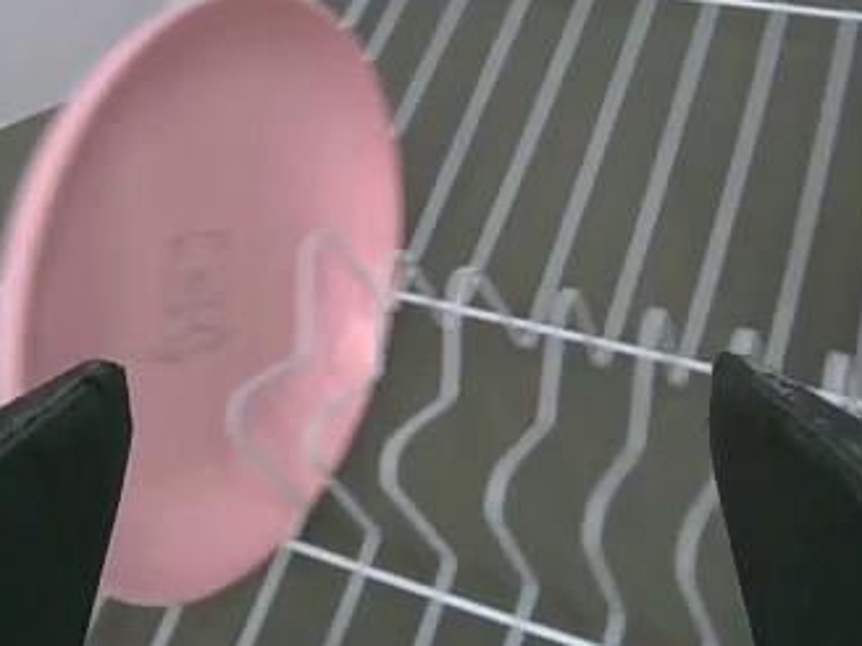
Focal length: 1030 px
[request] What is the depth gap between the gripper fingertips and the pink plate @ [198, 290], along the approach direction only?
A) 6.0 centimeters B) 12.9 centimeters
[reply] B
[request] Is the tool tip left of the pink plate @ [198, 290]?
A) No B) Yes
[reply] A
